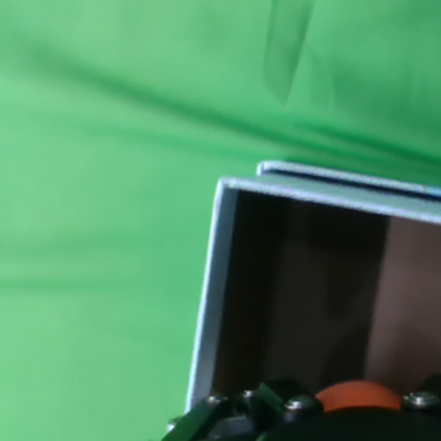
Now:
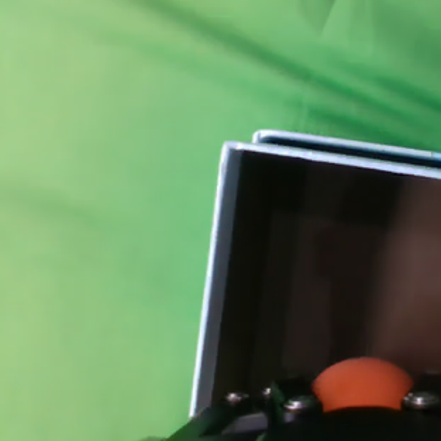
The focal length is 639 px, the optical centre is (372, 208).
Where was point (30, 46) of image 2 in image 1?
[28, 150]
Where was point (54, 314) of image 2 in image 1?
[78, 395]
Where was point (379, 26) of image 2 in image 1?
[339, 87]
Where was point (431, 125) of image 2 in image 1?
[401, 172]
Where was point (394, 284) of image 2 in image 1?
[387, 327]
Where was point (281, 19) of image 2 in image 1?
[249, 93]
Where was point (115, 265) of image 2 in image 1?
[127, 342]
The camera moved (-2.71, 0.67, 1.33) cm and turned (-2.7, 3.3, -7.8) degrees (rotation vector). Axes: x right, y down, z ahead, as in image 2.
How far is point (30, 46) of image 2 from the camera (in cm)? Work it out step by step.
Match in image 1: (28, 150)
Lens distortion: small
With the camera's turn undone = (28, 150) rotated by (2.7, -3.3, 7.8) degrees = (-10, 66)
Disparity in x = -10 - 30 = -40 px
Pixels from centre = -10 - 372 = -382 px
Depth = (focal length * move right - pixels from centre * move ahead) / disparity = (639 * (-2.71) - (-382) * 1.33) / (-40) = (-1731.69 - (-508.06)) / (-40) = -1223.63 / (-40) = 30.6 cm
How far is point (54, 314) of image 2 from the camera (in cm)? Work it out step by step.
Match in image 1: (78, 395)
Lens distortion: small
With the camera's turn undone = (78, 395) rotated by (2.7, -3.3, 7.8) degrees = (15, 323)
Disparity in x = 15 - 54 = -39 px
Pixels from centre = 15 - 372 = -357 px
Depth = (focal length * move right - pixels from centre * move ahead) / disparity = (639 * (-2.71) - (-357) * 1.33) / (-39) = (-1731.69 - (-474.81)) / (-39) = -1256.88 / (-39) = 32.2 cm
